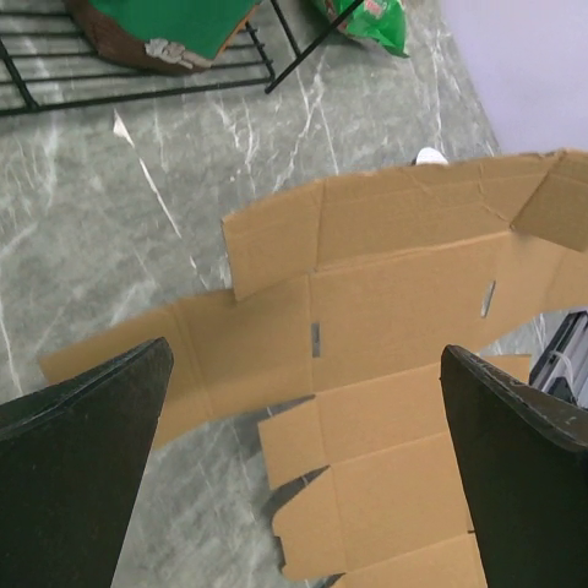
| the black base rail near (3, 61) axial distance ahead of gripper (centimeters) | 21.2 |
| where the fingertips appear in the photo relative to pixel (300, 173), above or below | below |
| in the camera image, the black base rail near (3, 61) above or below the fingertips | above |
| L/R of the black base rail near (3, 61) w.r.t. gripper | left |
